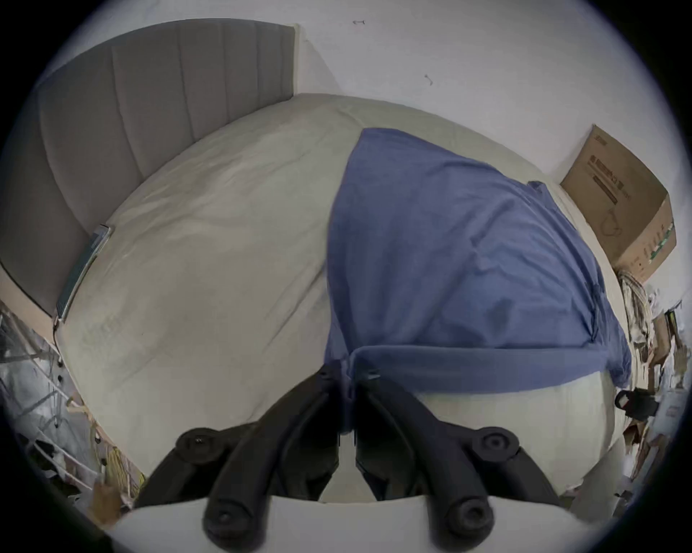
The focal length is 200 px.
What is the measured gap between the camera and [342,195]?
0.733 feet

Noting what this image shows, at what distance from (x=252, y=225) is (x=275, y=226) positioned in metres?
0.025

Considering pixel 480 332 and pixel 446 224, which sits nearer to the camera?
pixel 480 332

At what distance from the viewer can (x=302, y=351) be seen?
0.132 metres

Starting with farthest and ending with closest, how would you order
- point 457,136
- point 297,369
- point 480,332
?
point 457,136 → point 480,332 → point 297,369

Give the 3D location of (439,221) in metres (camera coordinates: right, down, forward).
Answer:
(0.108, -0.065, 0.217)

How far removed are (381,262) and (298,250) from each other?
0.074 m

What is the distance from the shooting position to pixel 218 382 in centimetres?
11.1

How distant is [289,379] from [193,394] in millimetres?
74

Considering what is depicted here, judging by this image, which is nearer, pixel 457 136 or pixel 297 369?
pixel 297 369

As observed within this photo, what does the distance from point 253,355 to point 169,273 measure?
12.2 centimetres

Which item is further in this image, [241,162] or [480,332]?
[241,162]

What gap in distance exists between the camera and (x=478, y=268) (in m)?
0.188

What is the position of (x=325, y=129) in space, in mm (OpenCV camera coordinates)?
(-43, -308, 354)

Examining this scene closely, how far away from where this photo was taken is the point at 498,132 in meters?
0.626

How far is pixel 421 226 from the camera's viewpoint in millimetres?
209

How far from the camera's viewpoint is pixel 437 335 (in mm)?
152

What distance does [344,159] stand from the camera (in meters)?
0.277

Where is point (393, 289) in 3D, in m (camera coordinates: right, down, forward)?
(0.039, 0.010, 0.167)

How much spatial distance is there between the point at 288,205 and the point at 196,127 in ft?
1.400

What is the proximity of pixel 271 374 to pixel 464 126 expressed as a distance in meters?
1.106

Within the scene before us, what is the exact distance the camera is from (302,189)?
22.5 cm

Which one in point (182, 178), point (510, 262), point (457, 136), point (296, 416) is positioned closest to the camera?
point (296, 416)
